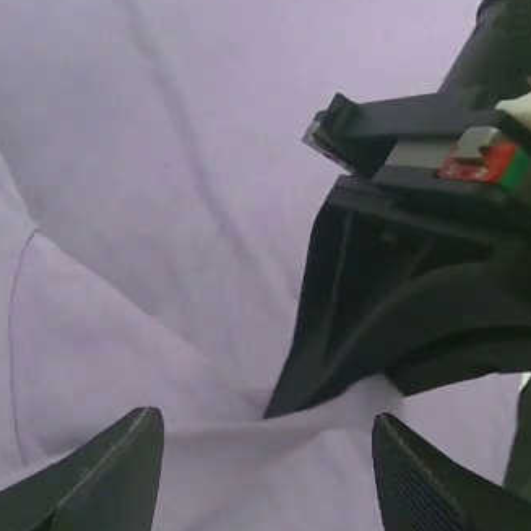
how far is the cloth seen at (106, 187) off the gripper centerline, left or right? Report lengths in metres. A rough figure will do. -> 0.09 metres to the left.
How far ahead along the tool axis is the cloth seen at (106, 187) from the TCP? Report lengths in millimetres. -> 204 millimetres or so.
